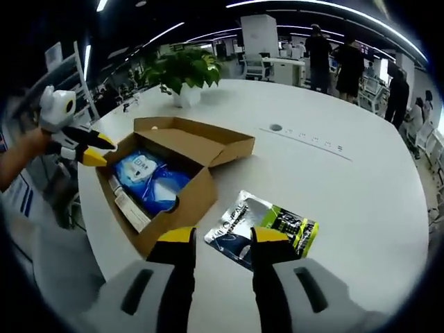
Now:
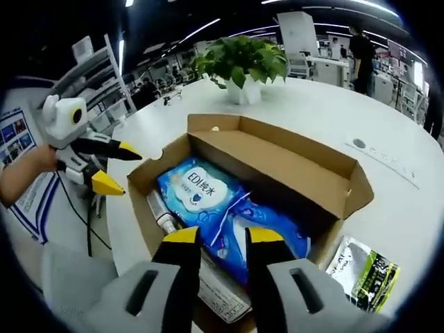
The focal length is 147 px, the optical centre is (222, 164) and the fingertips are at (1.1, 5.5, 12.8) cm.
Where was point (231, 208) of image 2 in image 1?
[154, 173]
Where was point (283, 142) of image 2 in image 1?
[200, 132]
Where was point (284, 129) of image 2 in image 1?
[202, 123]
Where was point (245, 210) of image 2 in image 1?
[162, 174]
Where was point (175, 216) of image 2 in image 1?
[124, 186]
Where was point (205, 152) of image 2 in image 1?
[146, 144]
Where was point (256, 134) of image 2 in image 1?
[183, 129]
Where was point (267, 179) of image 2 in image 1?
[177, 154]
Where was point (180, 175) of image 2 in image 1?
[129, 161]
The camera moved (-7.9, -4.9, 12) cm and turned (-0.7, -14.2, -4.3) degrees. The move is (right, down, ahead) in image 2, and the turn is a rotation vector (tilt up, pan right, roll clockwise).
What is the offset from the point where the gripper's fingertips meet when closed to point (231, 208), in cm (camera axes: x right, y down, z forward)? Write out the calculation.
In image 1: (154, 173)
Lens distortion: small
With the camera's turn undone = (154, 173) rotated by (0.7, 14.2, 4.3) degrees = (194, 167)
Parallax in y = 167 - 208 = -41 px
Pixels from centre = 167 - 164 = 3 px
Depth = (focal length · move down - pixels from centre · move ahead) / parallax = (147 · (-4.9) - 3 · 12) / (-41) = (-720.3 - 36) / (-41) = -756.3 / (-41) = 18.4 cm
Right of the camera ≈ 1.2 cm
Down from the camera ≈ 5.8 cm
Offset = (right, down, depth) - fingertips = (1.2, 5.8, 18.4) - (1.1, 5.5, 12.8) = (0.1, 0.3, 5.6) cm
Would the fingertips close on that exact spot? no
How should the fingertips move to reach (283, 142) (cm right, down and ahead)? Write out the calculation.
In image 1: (200, 132)
Lens distortion: too large to triangulate
Depth by eye ≈ 29.1 cm
Right of the camera ≈ 13.0 cm
Down from the camera ≈ -4.6 cm
Offset = (right, down, depth) - fingertips = (13.0, -4.6, 29.1) - (1.1, 5.5, 12.8) = (11.9, -10.1, 16.3) cm
Would the fingertips close on that exact spot? no
